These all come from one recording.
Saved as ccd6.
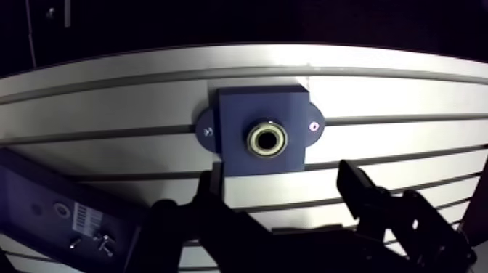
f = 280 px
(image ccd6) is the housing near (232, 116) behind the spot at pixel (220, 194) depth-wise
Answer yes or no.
yes

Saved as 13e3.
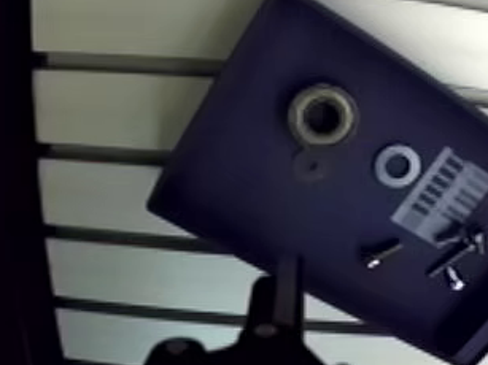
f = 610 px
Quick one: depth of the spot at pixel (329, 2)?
28.3 centimetres

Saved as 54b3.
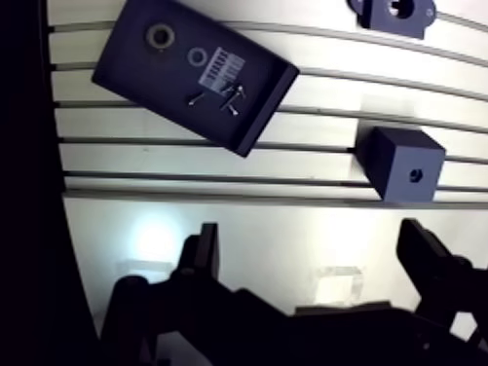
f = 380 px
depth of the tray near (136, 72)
42.0 centimetres

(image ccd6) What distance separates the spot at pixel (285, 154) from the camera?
24.3 centimetres

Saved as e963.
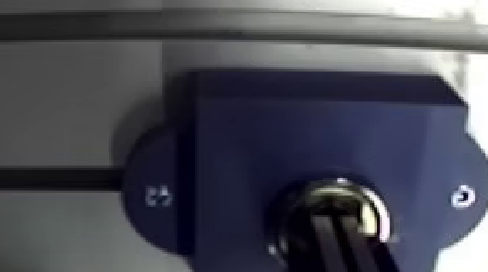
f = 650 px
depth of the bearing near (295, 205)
17.3 centimetres

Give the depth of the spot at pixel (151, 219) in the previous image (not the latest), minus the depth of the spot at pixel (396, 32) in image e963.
32.1 centimetres

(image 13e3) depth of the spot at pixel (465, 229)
31.7 centimetres

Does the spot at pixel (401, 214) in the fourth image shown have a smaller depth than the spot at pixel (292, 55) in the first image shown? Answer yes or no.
yes

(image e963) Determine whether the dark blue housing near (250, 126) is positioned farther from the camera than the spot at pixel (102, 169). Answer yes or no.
no

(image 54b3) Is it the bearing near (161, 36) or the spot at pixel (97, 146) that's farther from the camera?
the spot at pixel (97, 146)

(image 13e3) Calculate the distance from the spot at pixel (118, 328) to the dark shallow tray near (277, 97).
17.7 centimetres

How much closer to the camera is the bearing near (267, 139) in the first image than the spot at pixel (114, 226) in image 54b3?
28.1 centimetres

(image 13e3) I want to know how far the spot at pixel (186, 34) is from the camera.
29.3 centimetres

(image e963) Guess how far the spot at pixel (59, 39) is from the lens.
18.1 centimetres

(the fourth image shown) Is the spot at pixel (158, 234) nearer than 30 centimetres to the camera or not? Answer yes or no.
yes

